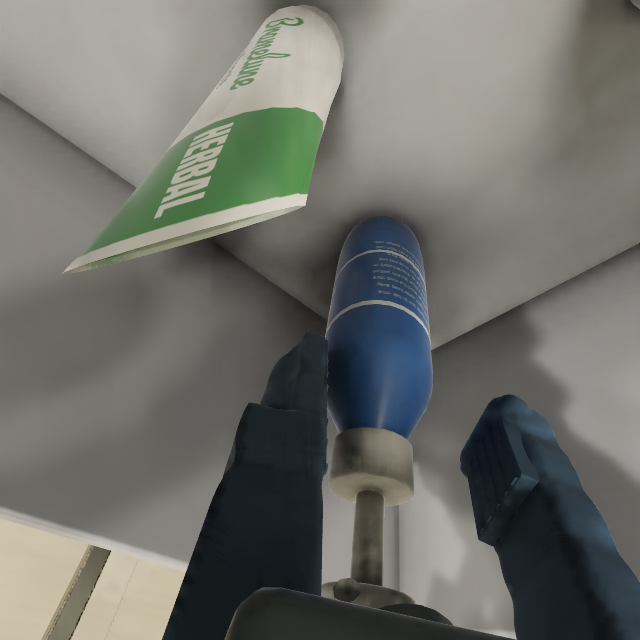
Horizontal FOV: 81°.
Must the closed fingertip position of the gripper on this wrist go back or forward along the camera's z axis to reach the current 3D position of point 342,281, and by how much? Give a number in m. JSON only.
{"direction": "forward", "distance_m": 0.028}

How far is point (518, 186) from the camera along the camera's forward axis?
0.604 ft

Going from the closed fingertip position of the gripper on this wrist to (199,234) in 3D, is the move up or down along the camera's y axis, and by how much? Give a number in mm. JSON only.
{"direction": "up", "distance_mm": 35}

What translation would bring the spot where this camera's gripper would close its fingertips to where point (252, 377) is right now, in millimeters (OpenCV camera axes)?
(-36, 10, 55)

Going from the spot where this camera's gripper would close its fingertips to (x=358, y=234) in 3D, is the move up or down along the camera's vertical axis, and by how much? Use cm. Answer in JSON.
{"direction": "up", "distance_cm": 6.6}

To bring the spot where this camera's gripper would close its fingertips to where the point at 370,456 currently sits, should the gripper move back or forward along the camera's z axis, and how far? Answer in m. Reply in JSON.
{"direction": "back", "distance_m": 0.025}

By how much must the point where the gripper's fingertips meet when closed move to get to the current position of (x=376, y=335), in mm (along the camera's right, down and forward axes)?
(22, -15, -9)

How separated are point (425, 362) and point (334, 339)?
3.7cm

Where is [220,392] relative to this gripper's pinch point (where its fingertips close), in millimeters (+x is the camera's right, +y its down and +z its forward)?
(-49, 15, 38)

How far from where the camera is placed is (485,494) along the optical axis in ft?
0.388

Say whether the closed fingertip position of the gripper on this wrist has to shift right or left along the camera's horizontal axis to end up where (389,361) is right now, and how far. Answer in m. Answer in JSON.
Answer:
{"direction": "right", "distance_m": 0.026}

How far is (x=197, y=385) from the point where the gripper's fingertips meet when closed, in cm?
6.8

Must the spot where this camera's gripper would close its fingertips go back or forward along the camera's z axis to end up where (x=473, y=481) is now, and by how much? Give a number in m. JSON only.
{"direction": "back", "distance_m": 0.019}

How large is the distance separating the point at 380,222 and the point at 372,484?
0.127m

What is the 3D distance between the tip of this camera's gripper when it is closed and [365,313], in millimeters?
30

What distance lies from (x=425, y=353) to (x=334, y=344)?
1.43 inches

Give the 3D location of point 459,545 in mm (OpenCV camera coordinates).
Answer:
(70, 112, 186)

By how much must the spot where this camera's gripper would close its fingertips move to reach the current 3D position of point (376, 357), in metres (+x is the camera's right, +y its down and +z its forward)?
(0.021, -0.007, -0.012)

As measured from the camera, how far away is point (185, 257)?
215mm

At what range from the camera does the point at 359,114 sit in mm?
171
